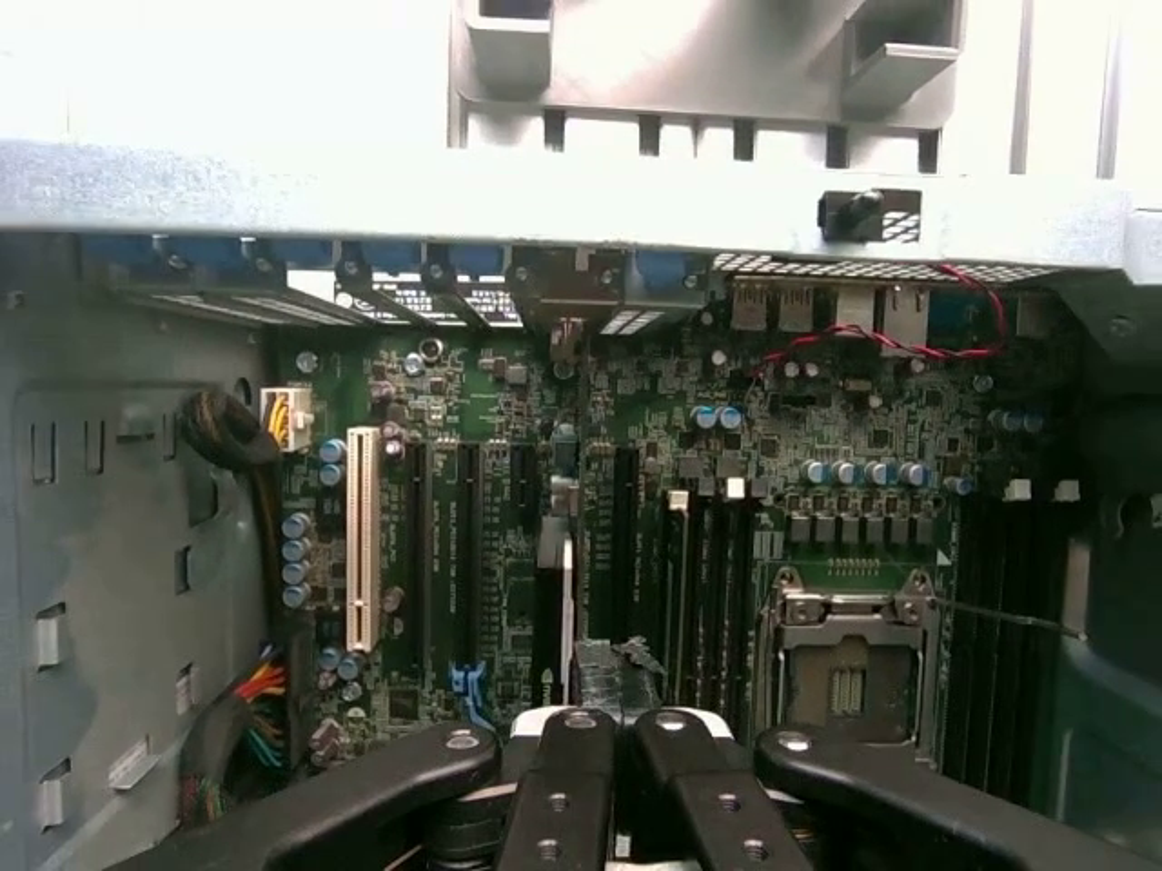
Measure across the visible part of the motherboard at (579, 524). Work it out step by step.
Real size ≈ 27.2 cm
Edge pixels: (283, 528), (959, 520)
Size in pixels = sqrt((959 - 283)^2 + (528 - 520)^2) = 676 px
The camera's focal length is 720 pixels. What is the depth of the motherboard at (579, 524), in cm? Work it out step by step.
Depth = focal length * real size / size in pixels = 720 * 27.2 / 676 = 29.0 cm
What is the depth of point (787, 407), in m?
0.28
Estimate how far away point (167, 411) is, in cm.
21.2
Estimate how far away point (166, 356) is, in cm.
20.9
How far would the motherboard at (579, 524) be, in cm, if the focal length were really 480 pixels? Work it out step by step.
Depth = focal length * real size / size in pixels = 480 * 27.2 / 676 = 19.3 cm
